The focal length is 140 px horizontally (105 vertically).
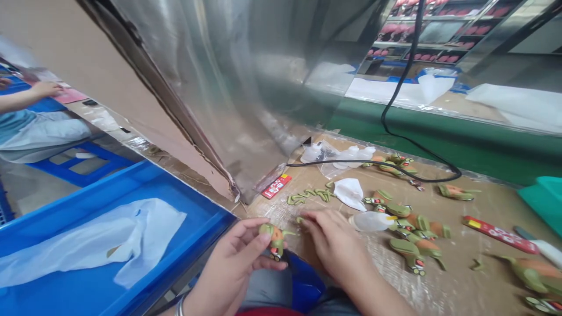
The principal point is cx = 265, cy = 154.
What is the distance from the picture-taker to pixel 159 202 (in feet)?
1.651

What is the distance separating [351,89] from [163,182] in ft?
3.727

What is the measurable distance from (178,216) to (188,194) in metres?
0.103

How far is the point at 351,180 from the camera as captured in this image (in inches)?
13.09

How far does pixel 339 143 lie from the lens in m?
0.435

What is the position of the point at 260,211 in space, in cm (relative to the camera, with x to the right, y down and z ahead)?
(-1.1, 15.9, 28.7)

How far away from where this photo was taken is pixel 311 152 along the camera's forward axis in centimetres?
33.1

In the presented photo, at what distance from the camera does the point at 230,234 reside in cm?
19.3

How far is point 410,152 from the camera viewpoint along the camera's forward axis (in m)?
0.419

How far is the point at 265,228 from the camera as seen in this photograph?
194mm

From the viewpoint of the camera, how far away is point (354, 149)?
31.1cm

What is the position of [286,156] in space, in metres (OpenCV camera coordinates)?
(0.044, 0.006, 0.304)

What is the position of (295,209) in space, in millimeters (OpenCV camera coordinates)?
(63, 154, 289)

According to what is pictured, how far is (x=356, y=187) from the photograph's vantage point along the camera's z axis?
317 mm
